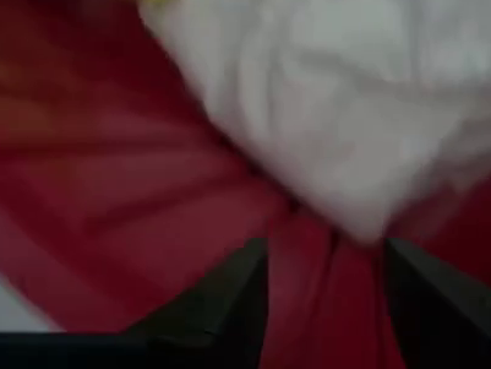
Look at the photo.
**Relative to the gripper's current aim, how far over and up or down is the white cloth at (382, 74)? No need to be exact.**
Just 41 mm to the right and 37 mm up.

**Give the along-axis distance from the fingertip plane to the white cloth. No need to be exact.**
122 mm forward.

